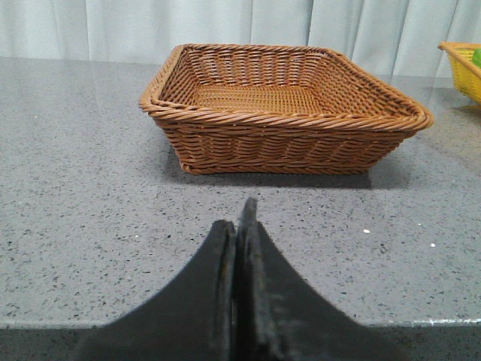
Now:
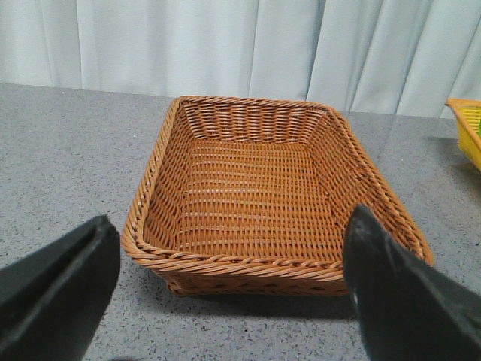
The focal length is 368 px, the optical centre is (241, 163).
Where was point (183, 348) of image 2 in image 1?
[200, 203]
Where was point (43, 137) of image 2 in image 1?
[55, 87]
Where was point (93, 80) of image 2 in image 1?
[100, 51]
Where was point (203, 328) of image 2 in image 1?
[218, 192]
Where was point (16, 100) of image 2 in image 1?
[27, 67]
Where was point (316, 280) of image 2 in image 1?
[322, 130]
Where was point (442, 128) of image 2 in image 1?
[438, 83]
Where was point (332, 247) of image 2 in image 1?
hidden
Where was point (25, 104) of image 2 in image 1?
[36, 69]
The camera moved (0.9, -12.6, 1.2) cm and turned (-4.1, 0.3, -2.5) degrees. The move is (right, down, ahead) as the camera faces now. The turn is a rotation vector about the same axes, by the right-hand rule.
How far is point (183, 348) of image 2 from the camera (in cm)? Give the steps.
Match in image 1: (200, 203)
Lens distortion: small
With the camera's turn undone = (200, 203) rotated by (4.1, -0.3, 2.5) degrees = (197, 175)
Shift in y = 175 − 348 = -173 px
Pixels from centre = 175 − 163 = 12 px
Depth = (focal length × move down − pixels from centre × move ahead) / shift = (368 × (-12.6) − 12 × 1.2) / (-173) = (-4636.8 − 14.4) / (-173) = -4651.2 / (-173) = 26.9 cm
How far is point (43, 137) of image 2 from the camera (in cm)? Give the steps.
Match in image 1: (55, 87)
Lens distortion: small
With the camera's turn undone = (55, 87) rotated by (4.1, -0.3, 2.5) degrees = (53, 51)
Shift in y = 51 − 137 = -86 px
Pixels from centre = 51 − 163 = -112 px
Depth = (focal length × move down − pixels from centre × move ahead) / shift = (368 × (-12.6) − (-112) × 1.2) / (-86) = (-4636.8 − (-134.4)) / (-86) = -4502.4 / (-86) = 52.4 cm
